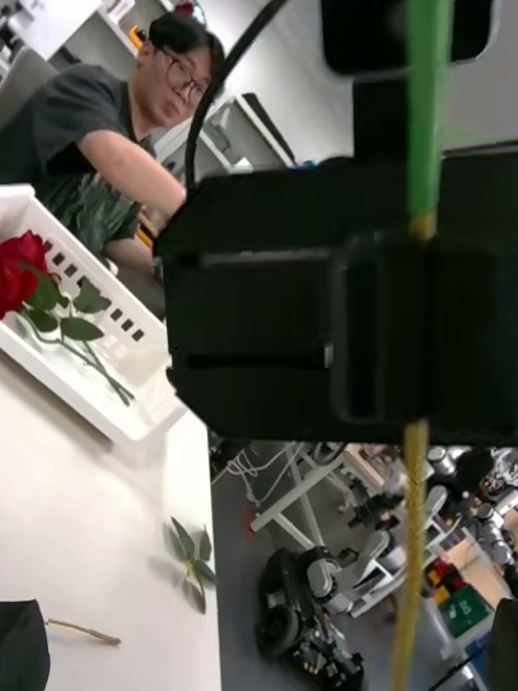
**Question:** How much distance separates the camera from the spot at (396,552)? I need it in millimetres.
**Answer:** around 2198 millimetres

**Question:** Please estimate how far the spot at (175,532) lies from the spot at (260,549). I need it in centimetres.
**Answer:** around 221.1 centimetres

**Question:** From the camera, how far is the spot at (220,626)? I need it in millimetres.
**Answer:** around 1889 millimetres

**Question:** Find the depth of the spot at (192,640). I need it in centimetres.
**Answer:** around 51.6 centimetres

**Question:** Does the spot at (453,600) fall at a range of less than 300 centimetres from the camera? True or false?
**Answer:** false

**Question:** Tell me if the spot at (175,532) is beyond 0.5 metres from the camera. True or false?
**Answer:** true

